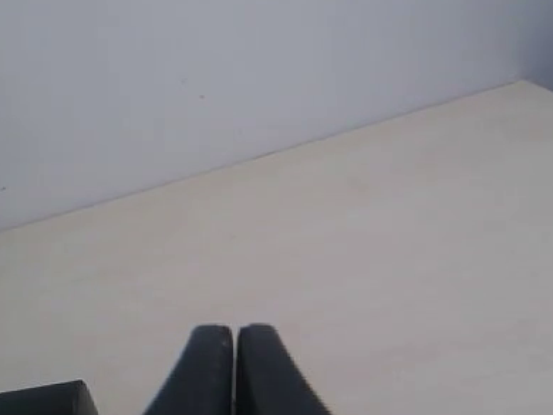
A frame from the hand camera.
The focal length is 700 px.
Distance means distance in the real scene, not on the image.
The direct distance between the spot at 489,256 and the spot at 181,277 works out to 9 inches.
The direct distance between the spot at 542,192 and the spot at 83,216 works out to 15 inches.
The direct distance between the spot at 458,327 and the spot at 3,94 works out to 16 inches.
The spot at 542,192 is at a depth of 21 inches.
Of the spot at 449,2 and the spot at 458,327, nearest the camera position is the spot at 458,327.
